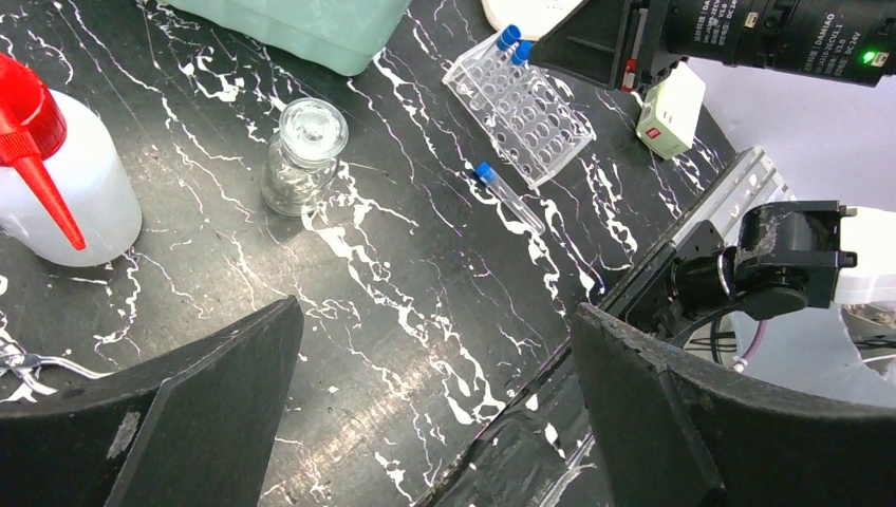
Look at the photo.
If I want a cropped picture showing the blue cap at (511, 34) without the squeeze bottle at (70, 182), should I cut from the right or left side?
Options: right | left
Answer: left
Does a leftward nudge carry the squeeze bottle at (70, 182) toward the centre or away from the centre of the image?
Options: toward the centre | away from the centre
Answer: away from the centre
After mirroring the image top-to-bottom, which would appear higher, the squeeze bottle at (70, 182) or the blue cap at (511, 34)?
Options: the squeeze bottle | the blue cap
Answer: the squeeze bottle
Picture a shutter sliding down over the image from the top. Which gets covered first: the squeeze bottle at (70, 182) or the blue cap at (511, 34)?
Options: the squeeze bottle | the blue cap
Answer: the blue cap
